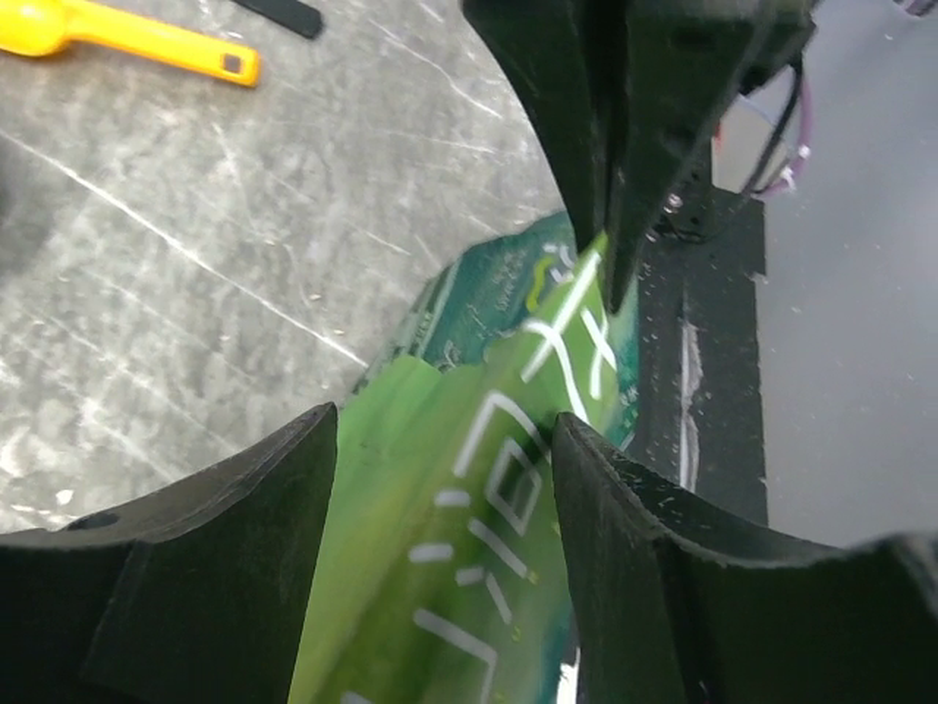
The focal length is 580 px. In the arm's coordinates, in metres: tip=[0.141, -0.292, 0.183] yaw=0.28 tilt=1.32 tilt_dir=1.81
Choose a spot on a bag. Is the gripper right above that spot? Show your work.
Bag: at (455, 528)
Where the gripper would land: (444, 423)
Gap right in the picture ~ 0.001 m
Gap up in the picture ~ -0.027 m
Picture right, in the arm's axes = (cos(yaw), sin(yaw)) = (cos(0.28), sin(0.28)) = (0.961, 0.276)
Picture up, in the arm's axes = (-sin(yaw), cos(yaw)) = (-0.276, 0.961)
Move = gap right * picture right + gap up * picture up = 0.001 * (0.961, 0.276) + (-0.027) * (-0.276, 0.961) = (0.008, -0.026) m
New position = tip + move = (0.141, -0.292) + (0.008, -0.026) = (0.149, -0.318) m
Distance to move = sqrt(0.008**2 + (-0.026)**2) = 0.027 m
Lined up (within 0.02 m)? 0.027 >= 0.02, so no
